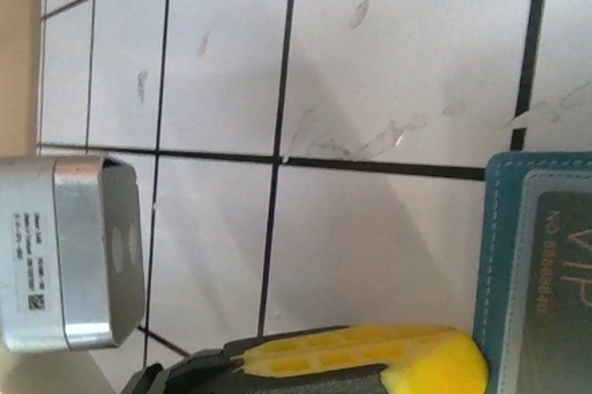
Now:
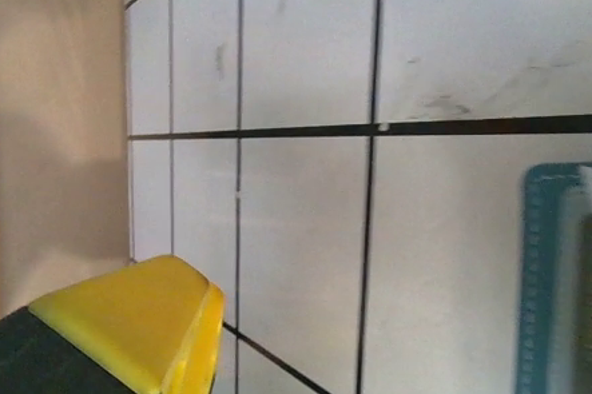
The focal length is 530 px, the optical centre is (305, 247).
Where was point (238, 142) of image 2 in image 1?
[156, 159]
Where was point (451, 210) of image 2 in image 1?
[335, 229]
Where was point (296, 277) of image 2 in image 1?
[205, 282]
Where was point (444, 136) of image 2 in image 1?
[332, 171]
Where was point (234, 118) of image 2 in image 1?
[153, 138]
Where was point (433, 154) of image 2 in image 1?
[323, 184]
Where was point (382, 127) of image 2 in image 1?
[284, 159]
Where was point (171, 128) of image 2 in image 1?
[87, 141]
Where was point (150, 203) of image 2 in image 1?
hidden
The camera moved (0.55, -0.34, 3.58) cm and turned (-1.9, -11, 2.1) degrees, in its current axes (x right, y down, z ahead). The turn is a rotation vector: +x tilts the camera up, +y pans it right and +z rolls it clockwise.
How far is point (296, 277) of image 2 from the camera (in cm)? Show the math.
Match in image 1: (205, 282)
Lens distortion: small
Corrected for the turn = (205, 282) rotated by (1.9, 11, -2.1) degrees = (309, 266)
Shift in x = 309 - 296 = 13 px
Pixels from centre = 309 - 305 = 4 px
Depth = (focal length * move right - pixels from centre * move ahead) / shift = (530 * 0.55 - 4 * 3.58) / 13 = (291.5 - 14.32) / 13 = 277.18 / 13 = 21.3 cm
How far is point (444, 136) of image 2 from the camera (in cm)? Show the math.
Match in image 1: (332, 171)
Lens distortion: small
Corrected for the turn = (332, 171) rotated by (1.9, 11, -2.1) degrees = (433, 148)
Shift in y = 148 - 136 = 12 px
Pixels from centre = 148 - 247 = -99 px
Depth = (focal length * move down - pixels from centre * move ahead) / shift = (530 * (-0.34) - (-99) * 3.58) / 12 = (-180.2 - (-354.42)) / 12 = 174.22 / 12 = 14.5 cm
